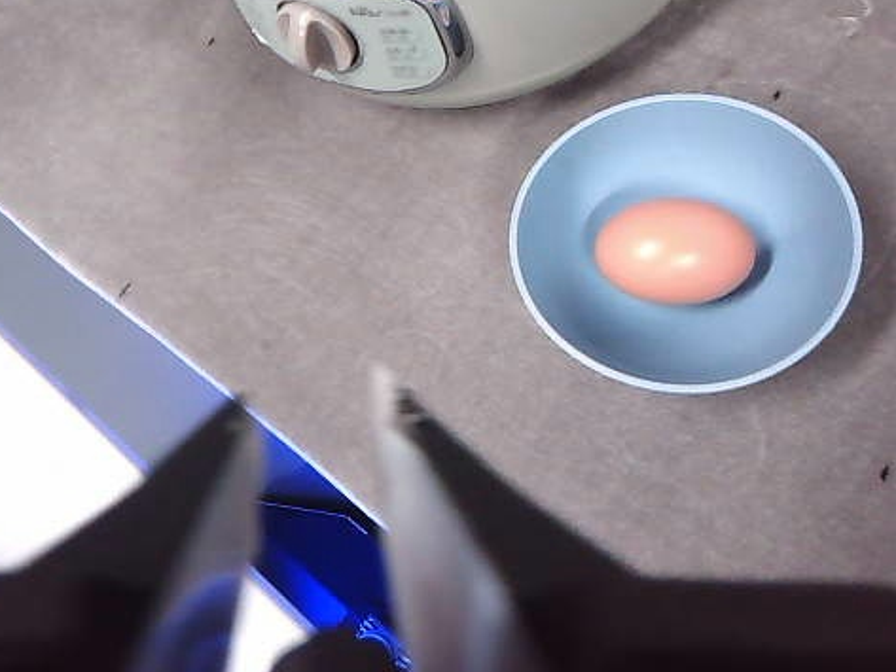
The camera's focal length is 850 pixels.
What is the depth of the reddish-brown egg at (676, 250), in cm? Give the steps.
Real span ≈ 4.4 cm
Opposite edges: (676, 197), (676, 303)
Span in the image = 303 - 197 = 106 px
Depth = focal length × real span / span in the image = 850 × 4.4 / 106 = 35.3 cm
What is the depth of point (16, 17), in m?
0.565
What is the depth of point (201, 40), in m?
0.508
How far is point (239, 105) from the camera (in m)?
0.480
